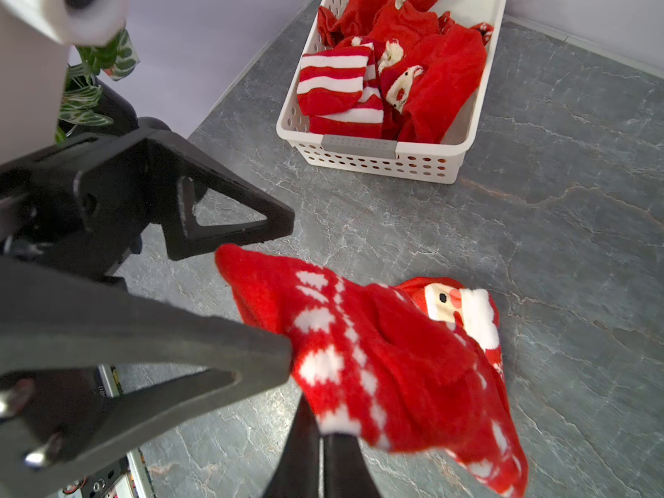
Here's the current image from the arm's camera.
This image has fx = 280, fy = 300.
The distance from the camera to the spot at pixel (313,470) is 0.065 m.
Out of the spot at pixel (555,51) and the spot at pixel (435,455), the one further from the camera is the spot at pixel (555,51).
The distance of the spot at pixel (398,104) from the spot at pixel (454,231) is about 0.143 m.
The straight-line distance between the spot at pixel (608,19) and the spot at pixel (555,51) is 0.044 m.
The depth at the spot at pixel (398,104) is 0.307 m.
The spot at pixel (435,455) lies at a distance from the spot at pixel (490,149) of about 0.301 m.
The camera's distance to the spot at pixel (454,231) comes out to 0.314 m.
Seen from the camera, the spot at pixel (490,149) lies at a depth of 0.326 m.
